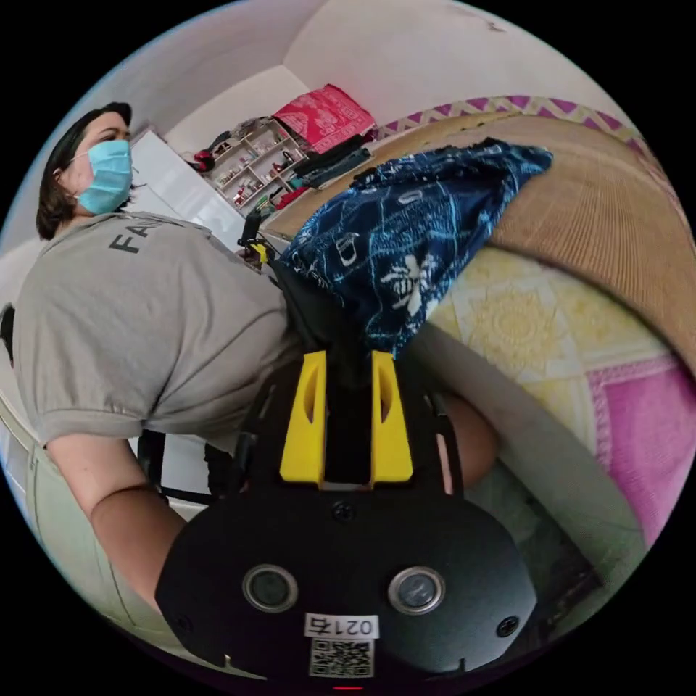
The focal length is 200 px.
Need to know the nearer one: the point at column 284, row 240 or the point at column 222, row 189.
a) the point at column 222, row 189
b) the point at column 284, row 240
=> b) the point at column 284, row 240
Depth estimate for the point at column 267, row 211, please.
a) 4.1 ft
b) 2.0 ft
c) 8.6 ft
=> c) 8.6 ft
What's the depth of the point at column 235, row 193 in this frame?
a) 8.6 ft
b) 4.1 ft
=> a) 8.6 ft
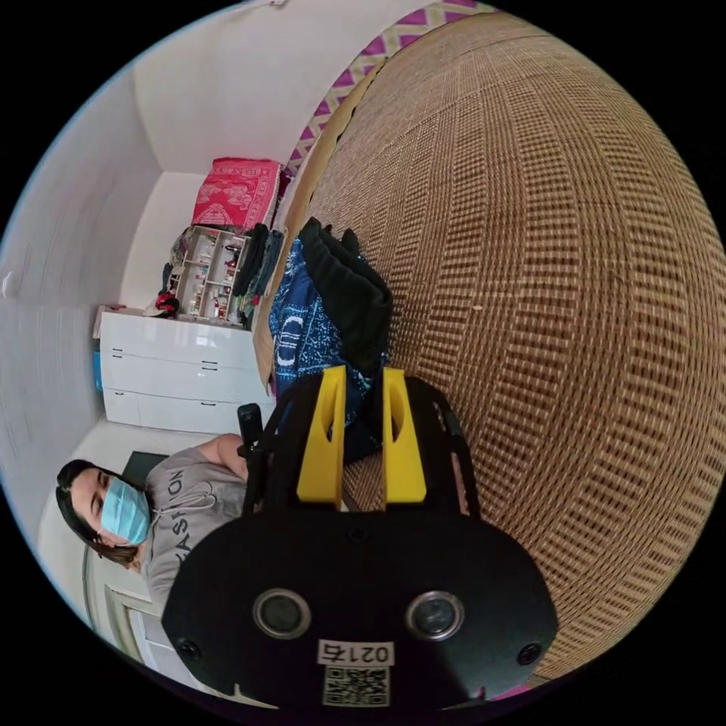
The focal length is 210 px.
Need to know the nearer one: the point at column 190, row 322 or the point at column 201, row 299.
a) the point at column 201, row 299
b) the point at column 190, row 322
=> b) the point at column 190, row 322
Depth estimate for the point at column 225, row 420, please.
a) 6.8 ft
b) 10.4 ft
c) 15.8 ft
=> b) 10.4 ft
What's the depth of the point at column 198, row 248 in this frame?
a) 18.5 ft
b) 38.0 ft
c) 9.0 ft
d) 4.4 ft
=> c) 9.0 ft
